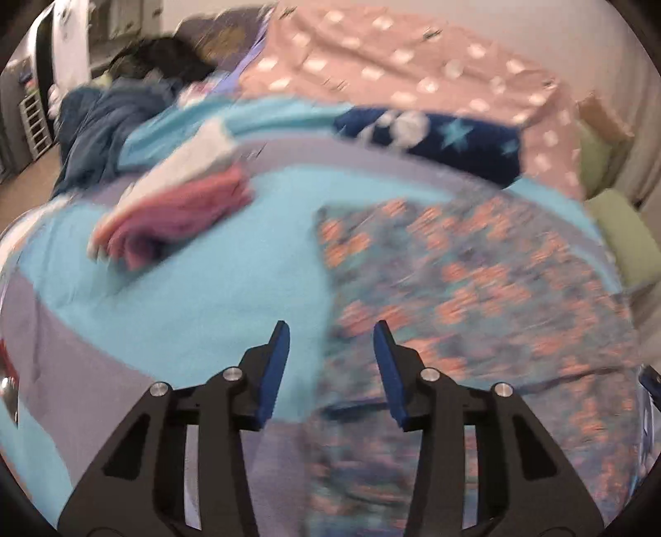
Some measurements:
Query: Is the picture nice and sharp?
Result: No, it's rather soft and blurry.
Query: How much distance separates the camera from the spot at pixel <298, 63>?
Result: about 0.681m
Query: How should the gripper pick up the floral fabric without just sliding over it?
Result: Pinch a raised fold or edge, then lift gently.
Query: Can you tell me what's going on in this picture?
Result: A black gripper with two fingers is held over a bed strewn with clothes and fabrics, including a floral piece laid out flat.
